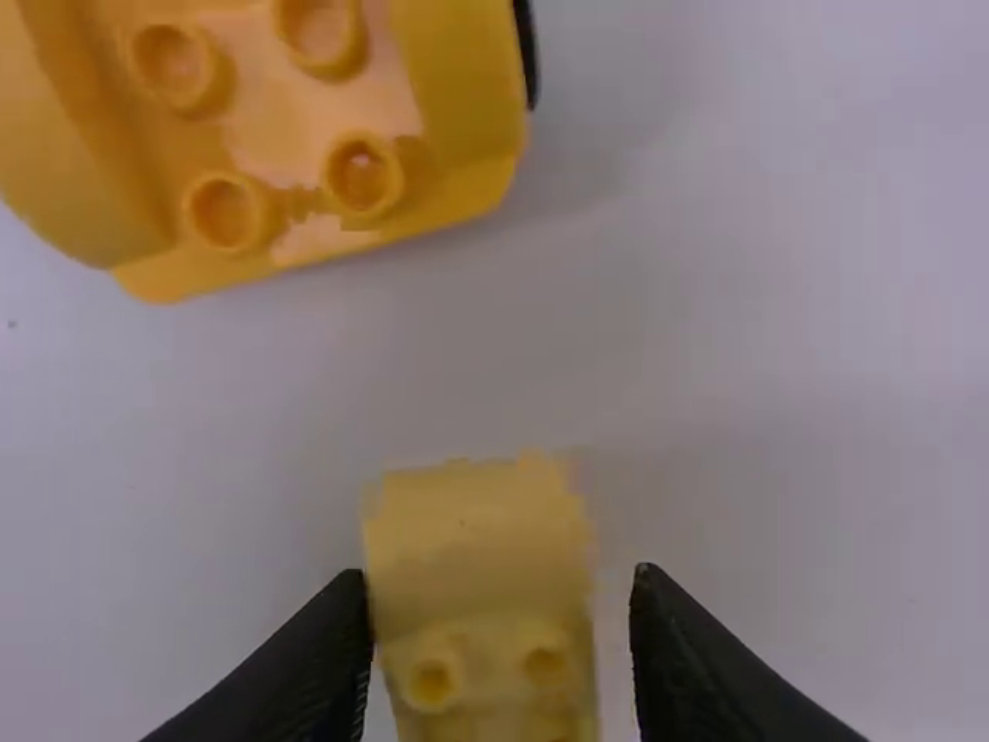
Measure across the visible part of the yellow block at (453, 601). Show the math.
Real span ≈ 3.1 cm
Edge pixels: (369, 605), (590, 596)
Span in the image = sqrt((590 - 369)^2 + (605 - 596)^2) = 221 px
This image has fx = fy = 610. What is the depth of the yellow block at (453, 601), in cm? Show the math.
Depth = focal length * real span / span in the image = 610 * 3.1 / 221 = 8.6 cm
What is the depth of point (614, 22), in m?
0.083
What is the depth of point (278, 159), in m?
0.067
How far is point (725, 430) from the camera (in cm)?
10.1
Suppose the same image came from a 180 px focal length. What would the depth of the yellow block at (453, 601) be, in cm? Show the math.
Depth = focal length * real span / span in the image = 180 * 3.1 / 221 = 2.5 cm
